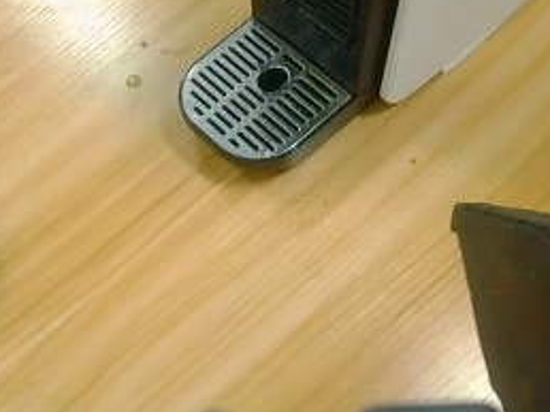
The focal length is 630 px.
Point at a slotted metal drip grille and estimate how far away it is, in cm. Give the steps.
Pixel: (259, 101)
Edges: (213, 142), (299, 56)
Size in the image = sqrt((299 - 213)^2 + (142 - 56)^2) = 122 px
Real size ≈ 7.3 cm
Depth = focal length * real size / size in the image = 630 * 7.3 / 122 = 37.7 cm
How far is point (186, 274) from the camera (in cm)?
35.1
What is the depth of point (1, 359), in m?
0.345
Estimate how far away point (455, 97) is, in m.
0.374
